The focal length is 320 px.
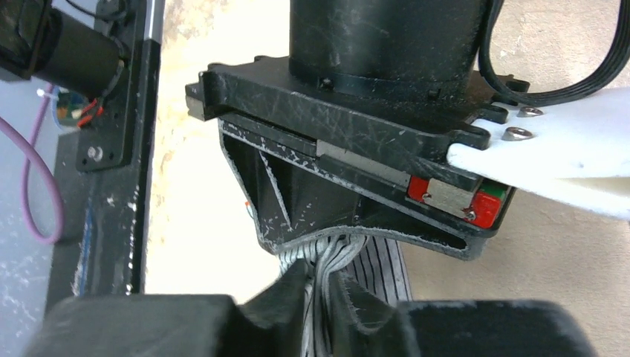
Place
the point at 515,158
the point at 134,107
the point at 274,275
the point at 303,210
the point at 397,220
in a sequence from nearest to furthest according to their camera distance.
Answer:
the point at 515,158 < the point at 397,220 < the point at 303,210 < the point at 274,275 < the point at 134,107

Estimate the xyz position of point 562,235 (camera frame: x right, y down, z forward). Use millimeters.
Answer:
(121, 26, 159)

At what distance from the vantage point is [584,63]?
0.168 metres

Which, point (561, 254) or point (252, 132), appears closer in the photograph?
point (252, 132)

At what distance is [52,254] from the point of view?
31.7cm

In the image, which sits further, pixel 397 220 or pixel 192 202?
pixel 192 202

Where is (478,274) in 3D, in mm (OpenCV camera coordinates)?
(84, 49, 172)

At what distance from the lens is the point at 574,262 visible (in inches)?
6.12

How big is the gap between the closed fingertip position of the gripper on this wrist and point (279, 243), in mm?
22

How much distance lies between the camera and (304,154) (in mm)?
99

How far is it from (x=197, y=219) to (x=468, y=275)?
7.85 inches

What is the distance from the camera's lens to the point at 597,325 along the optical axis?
14.8 cm

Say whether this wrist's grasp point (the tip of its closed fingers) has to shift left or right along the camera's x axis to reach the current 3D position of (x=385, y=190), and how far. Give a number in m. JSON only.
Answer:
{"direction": "right", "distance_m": 0.019}

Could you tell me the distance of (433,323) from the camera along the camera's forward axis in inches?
1.25

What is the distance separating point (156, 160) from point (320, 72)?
254 mm

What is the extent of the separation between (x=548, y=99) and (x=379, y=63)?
0.188ft

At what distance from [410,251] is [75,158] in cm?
34.5

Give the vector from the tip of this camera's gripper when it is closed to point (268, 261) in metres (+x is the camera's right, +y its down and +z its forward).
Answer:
(-0.034, 0.019, 0.079)

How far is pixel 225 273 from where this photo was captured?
239mm

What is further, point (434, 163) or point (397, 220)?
point (397, 220)

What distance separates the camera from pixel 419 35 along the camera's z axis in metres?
0.075

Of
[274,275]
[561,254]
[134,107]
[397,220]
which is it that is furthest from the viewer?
[134,107]

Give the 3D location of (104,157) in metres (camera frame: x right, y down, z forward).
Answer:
(-0.207, -0.024, 0.306)

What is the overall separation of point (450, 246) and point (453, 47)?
5.0 centimetres

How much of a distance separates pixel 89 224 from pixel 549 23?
0.393 m

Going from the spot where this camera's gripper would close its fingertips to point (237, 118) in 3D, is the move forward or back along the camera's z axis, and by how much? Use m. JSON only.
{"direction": "back", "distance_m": 0.036}

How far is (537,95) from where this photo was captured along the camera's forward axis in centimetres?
9.7
